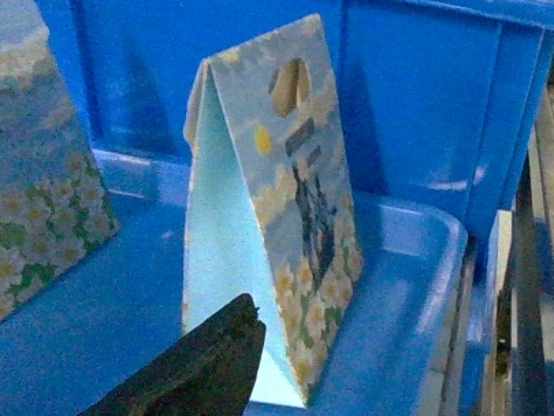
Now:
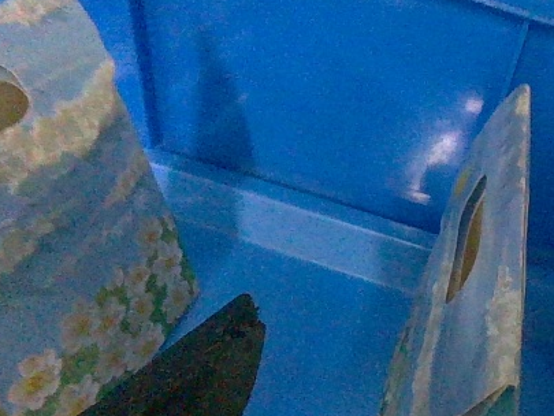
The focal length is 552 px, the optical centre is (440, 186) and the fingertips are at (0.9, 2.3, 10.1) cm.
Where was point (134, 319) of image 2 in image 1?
[58, 224]
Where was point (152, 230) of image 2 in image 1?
[76, 160]
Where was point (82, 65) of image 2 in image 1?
[24, 25]
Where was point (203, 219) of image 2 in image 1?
[133, 190]
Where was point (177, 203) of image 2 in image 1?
[112, 178]
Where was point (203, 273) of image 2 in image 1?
[125, 219]
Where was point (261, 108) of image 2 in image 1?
[174, 99]
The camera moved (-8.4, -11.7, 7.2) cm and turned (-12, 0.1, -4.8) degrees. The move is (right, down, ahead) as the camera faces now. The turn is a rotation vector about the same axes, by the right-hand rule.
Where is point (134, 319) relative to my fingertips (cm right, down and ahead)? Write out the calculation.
Match in image 1: (58, 224)
Lens distortion: small
Without the rotation = (58, 224) rotated by (12, -0.1, 4.8) degrees = (54, 75)
Shift in y = 75 - 319 = -244 px
Pixels from centre = 75 - 186 = -111 px
Depth = (focal length * move down - pixels from centre * move ahead) / shift = (552 * (-11.7) - (-111) * 7.2) / (-244) = (-6458.4 - (-799.2)) / (-244) = -5659.2 / (-244) = 23.2 cm
Right of the camera ~ -13.0 cm
Down from the camera ~ 5.7 cm
Offset = (right, down, depth) - fingertips = (-13.0, 5.7, 23.2) - (0.9, 2.3, 10.1) = (-13.9, 3.4, 13.1) cm
If I closed now, would that point be between the fingertips? no
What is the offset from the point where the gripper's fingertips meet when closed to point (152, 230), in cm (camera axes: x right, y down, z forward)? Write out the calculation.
Match in image 1: (76, 160)
Lens distortion: small
Without the rotation = (76, 160) rotated by (12, -0.1, 4.8) degrees = (69, 9)
Shift in y = 9 - 230 = -221 px
Pixels from centre = 9 - 186 = -177 px
Depth = (focal length * move down - pixels from centre * move ahead) / shift = (552 * (-11.7) - (-177) * 7.2) / (-221) = (-6458.4 - (-1274.4)) / (-221) = -5184 / (-221) = 23.5 cm
Right of the camera = (x - centre x) * depth / focal length = (152 - 440) * 23.5 / 552 = -12.3 cm
Down from the camera = (y - centre y) * depth / focal length = (230 - 186) * 23.5 / 552 = 1.9 cm
Offset = (right, down, depth) - fingertips = (-12.3, 1.9, 23.5) - (0.9, 2.3, 10.1) = (-13.2, -0.4, 13.4) cm
If I closed now, would that point be between the fingertips? no
